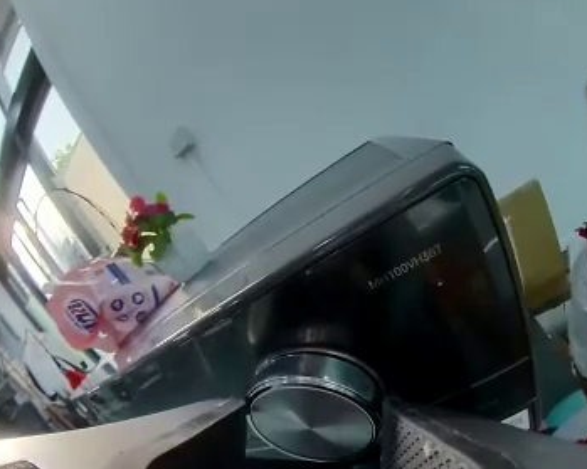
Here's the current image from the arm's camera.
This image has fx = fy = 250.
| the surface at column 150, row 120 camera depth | 0.901 meters. |
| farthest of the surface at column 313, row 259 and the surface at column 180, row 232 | The surface at column 180, row 232. |
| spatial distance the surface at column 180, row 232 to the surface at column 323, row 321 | 0.350 meters. |
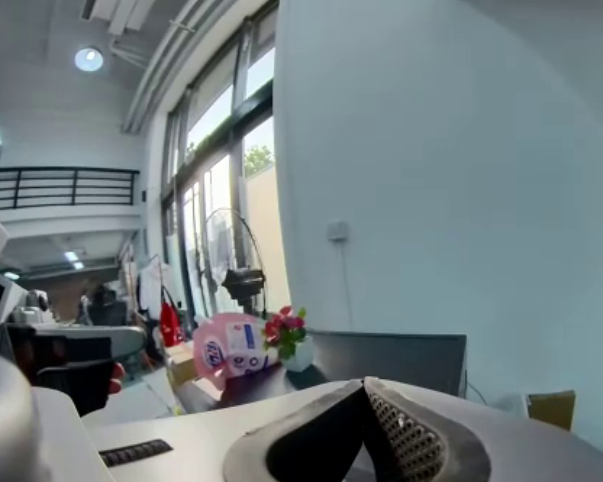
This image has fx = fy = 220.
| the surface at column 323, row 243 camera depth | 1.100 meters. |
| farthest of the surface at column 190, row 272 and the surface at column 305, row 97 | The surface at column 190, row 272. |
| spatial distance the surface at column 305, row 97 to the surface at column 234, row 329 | 1.264 meters. |
